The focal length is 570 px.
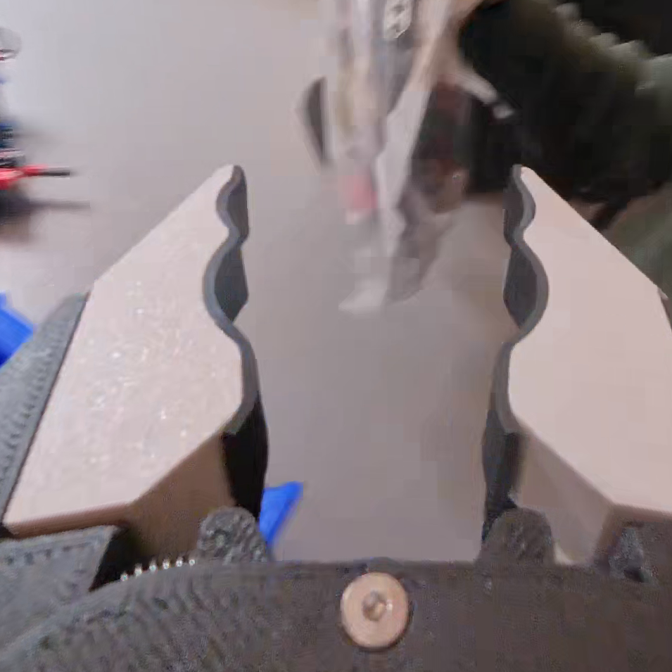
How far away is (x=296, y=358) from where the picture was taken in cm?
31.8

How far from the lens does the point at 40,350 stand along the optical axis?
8.6cm

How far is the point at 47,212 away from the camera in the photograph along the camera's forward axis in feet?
1.056

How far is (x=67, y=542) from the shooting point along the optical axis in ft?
0.220

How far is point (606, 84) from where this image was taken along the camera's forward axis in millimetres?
401

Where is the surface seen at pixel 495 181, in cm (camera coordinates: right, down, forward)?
(13.1, -13.0, 43.4)

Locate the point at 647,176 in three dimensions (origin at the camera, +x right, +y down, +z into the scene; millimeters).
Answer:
(252, -133, 421)

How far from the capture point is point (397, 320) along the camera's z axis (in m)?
0.349

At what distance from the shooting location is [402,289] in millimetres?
226

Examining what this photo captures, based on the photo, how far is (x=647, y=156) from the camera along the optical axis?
0.413 metres

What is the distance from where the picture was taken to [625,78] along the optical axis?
15.80 inches
